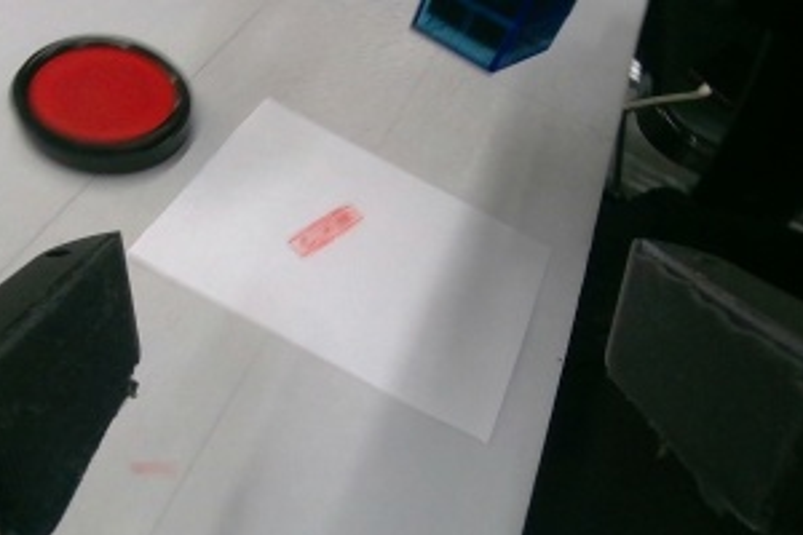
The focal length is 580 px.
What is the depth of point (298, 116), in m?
0.27
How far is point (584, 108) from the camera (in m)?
0.32
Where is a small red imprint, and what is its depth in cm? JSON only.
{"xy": [333, 226], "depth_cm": 24.2}
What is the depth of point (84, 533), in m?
0.17
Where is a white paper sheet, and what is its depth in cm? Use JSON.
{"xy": [402, 300], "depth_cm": 23.2}
